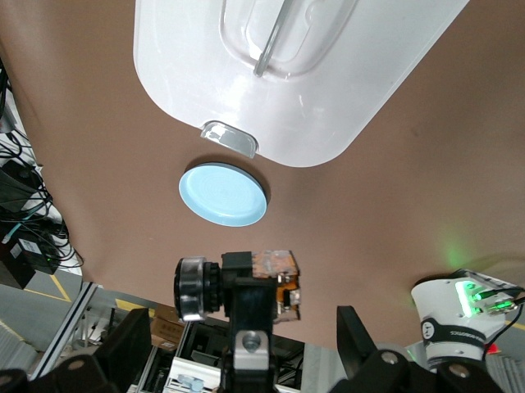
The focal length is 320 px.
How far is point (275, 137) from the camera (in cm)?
34.8
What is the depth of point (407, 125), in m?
0.477
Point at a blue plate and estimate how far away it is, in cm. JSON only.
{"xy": [219, 191], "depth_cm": 66.2}
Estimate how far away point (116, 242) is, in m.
0.937
